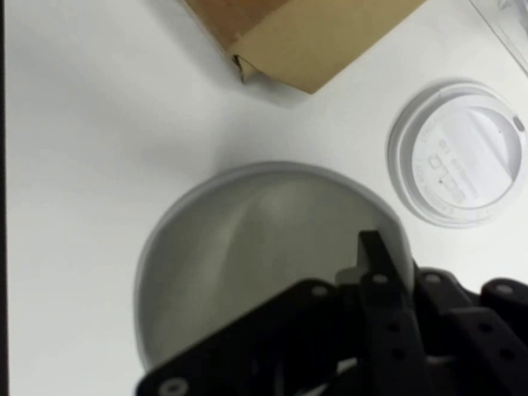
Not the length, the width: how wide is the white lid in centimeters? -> About 8.3 cm.
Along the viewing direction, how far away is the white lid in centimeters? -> About 26.4 cm.
